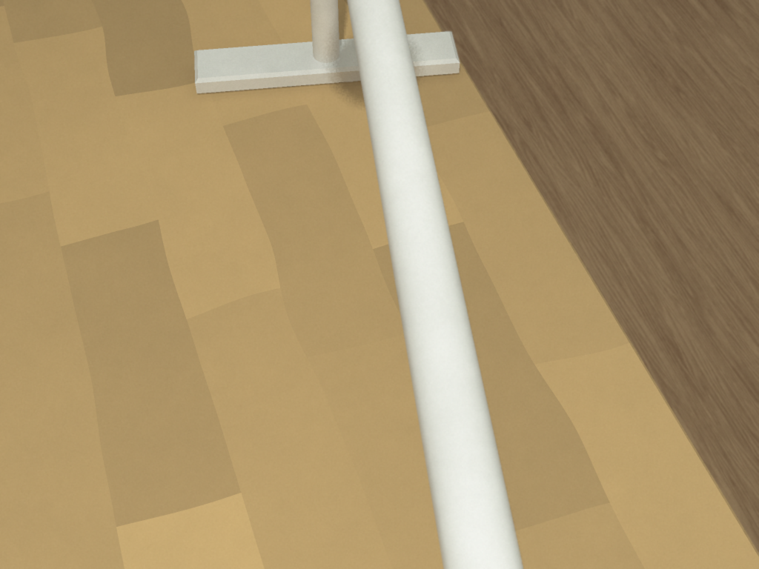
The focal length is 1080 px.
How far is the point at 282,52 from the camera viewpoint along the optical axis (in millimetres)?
657

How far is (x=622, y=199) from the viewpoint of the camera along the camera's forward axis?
150.2 cm

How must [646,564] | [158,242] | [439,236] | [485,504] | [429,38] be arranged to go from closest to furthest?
1. [485,504]
2. [439,236]
3. [646,564]
4. [158,242]
5. [429,38]

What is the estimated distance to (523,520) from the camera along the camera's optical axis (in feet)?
1.56

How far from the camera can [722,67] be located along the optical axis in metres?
1.68

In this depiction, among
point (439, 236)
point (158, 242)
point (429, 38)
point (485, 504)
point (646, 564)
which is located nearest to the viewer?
point (485, 504)

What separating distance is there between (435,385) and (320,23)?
429 millimetres

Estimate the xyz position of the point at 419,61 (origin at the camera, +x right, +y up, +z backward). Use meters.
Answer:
(0.024, 0.135, -0.653)

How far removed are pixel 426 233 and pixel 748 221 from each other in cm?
130.9

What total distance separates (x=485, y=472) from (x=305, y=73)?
0.46 meters

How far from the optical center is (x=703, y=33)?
5.677 feet

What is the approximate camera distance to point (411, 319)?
254 millimetres

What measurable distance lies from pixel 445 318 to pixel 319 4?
0.41 metres

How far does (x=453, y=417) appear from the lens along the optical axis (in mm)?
234

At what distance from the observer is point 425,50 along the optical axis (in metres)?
0.66

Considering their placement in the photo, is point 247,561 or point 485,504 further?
point 247,561

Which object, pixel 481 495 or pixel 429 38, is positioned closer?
pixel 481 495

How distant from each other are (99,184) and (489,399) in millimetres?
253

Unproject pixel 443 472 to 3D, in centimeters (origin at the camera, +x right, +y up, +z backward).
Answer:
(1.4, -4.0, -22.8)

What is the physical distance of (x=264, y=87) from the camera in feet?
2.14

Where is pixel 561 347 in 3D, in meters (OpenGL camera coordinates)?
(0.090, -0.031, -0.536)
